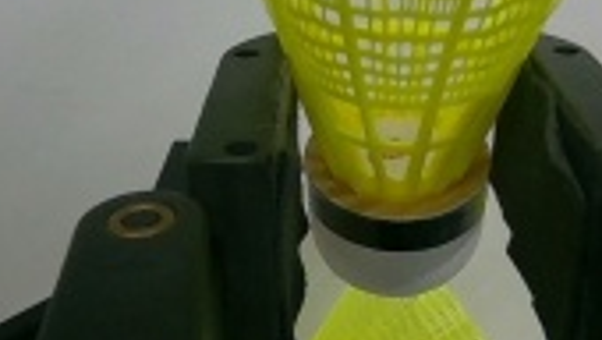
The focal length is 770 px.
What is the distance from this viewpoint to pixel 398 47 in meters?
0.074

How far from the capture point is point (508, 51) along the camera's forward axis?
79 millimetres

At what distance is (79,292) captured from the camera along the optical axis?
0.222 feet

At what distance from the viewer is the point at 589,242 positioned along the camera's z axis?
0.078 metres

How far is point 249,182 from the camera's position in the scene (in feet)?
0.262

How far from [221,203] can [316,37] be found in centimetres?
2.0

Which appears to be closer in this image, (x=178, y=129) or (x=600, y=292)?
(x=600, y=292)

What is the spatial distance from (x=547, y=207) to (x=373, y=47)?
0.096ft

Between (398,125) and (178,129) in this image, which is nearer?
(398,125)

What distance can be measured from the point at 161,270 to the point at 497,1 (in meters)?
0.040

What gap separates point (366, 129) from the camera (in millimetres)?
85

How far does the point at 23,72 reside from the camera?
8.61 inches

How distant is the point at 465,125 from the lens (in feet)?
0.282

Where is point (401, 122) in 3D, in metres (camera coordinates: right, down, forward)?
(0.011, -0.005, 0.083)

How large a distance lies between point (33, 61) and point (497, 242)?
14.2 centimetres

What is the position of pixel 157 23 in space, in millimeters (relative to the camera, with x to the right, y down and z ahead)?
(-41, -42, 221)

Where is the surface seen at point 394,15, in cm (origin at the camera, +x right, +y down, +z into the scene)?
(0.9, -1.4, 7.1)

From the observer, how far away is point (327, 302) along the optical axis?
0.217 m

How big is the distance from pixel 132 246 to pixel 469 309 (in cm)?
16.2

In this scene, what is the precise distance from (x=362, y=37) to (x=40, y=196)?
0.164 meters
